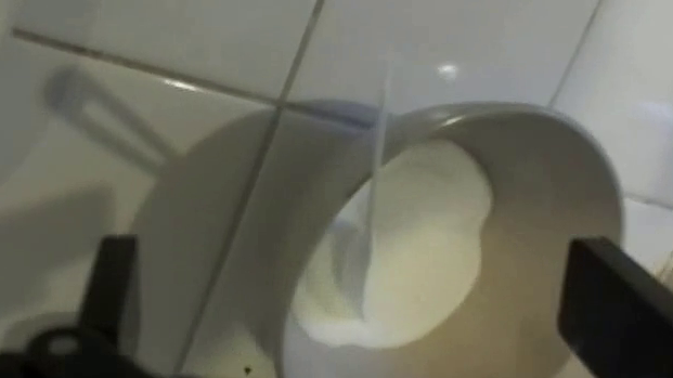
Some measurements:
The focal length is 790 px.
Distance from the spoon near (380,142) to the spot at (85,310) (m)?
Best guess: 0.155 m.
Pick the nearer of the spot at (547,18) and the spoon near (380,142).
Going with the spoon near (380,142).
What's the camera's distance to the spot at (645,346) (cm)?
Looks like 14.2 cm.
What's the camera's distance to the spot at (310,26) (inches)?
Somewhere near 10.4 in.
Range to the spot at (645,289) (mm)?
144 mm or so.
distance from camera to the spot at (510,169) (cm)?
30.6 cm or so.
